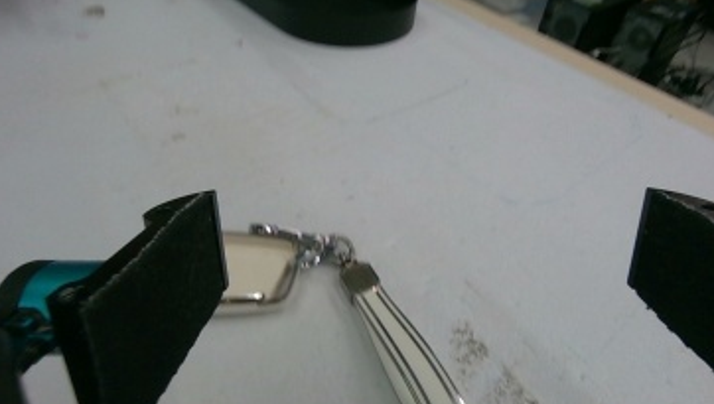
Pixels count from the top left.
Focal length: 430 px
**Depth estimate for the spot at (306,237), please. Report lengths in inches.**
9.1 in

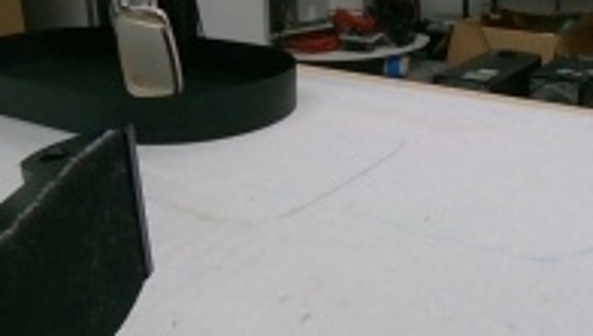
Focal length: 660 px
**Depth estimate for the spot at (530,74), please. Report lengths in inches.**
68.3 in

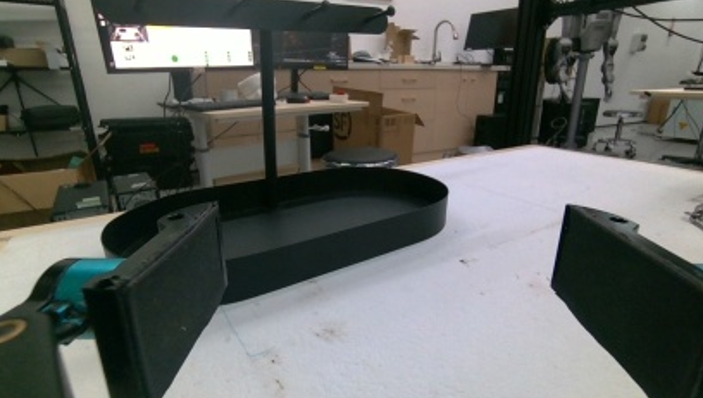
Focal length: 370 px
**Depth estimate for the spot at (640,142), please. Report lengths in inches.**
159.3 in

